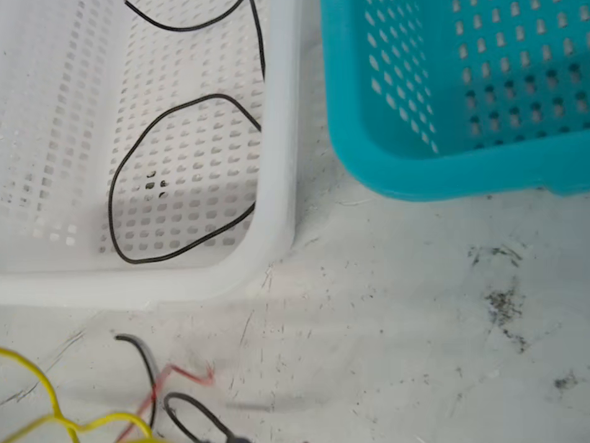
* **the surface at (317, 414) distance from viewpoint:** 9.5 in.
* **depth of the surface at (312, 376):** 9.7 in.
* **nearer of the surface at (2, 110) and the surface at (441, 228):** The surface at (441, 228).
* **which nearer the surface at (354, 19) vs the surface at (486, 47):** The surface at (354, 19).
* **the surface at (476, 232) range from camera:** 9.3 in.
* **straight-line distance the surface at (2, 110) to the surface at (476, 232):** 13.3 in.
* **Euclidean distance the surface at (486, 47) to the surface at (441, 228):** 3.9 in.
